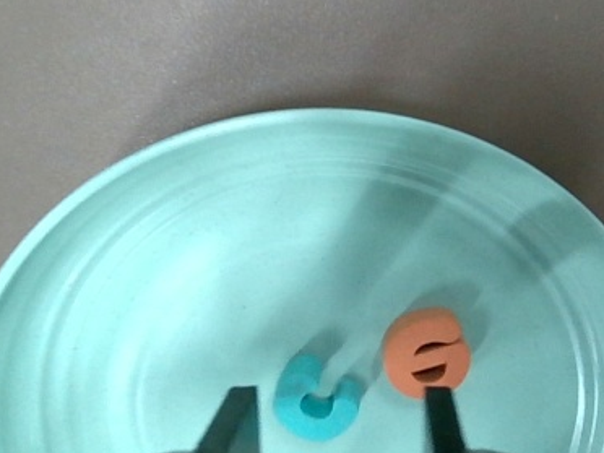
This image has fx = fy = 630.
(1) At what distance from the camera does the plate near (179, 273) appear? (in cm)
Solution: 18 cm
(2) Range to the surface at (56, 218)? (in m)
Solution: 0.16 m
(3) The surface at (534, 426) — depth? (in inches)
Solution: 7 in
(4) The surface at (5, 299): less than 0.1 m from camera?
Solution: No
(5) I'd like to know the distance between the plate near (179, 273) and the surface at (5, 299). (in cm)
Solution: 4 cm
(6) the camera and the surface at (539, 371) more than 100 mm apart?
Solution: Yes
